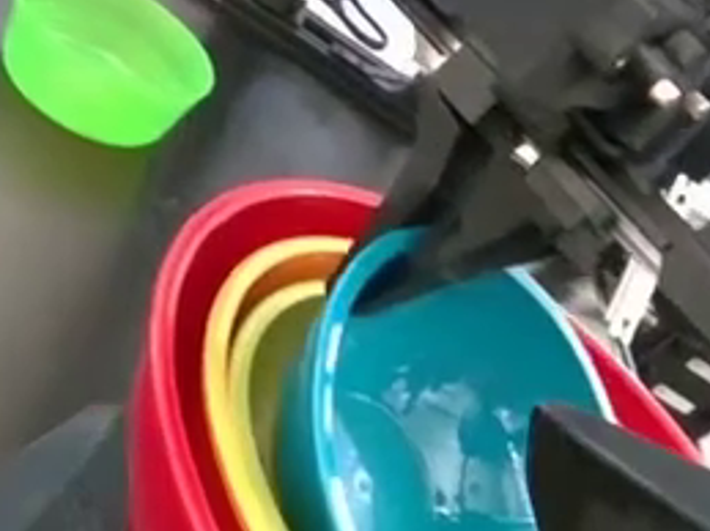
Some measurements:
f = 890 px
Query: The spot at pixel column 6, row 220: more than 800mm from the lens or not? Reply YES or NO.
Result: NO.
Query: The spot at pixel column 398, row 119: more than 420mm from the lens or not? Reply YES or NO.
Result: YES.
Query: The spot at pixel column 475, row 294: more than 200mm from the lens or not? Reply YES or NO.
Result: YES.
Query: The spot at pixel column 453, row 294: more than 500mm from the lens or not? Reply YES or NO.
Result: NO.
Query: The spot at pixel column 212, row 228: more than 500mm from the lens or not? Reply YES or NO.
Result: NO.
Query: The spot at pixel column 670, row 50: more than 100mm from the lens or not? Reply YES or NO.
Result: YES.
